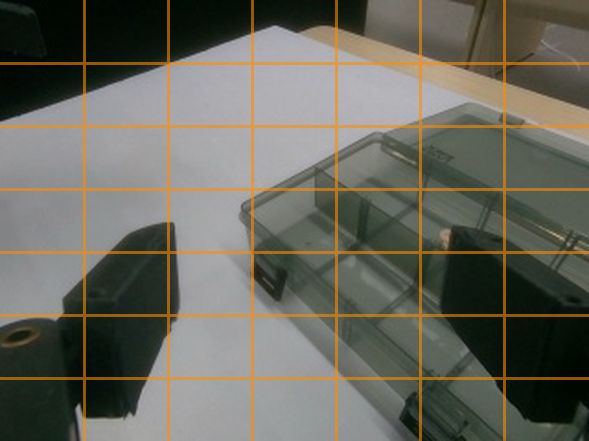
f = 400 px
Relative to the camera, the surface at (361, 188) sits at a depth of 32.3 cm.
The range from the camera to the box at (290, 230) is 29.2 cm.
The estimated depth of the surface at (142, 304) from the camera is 7.2 cm.
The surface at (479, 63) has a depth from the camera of 168.8 cm.
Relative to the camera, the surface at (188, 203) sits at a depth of 32.0 cm.
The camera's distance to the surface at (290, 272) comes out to 23.4 cm.
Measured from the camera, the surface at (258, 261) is 24.3 cm away.
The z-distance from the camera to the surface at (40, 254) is 28.5 cm.
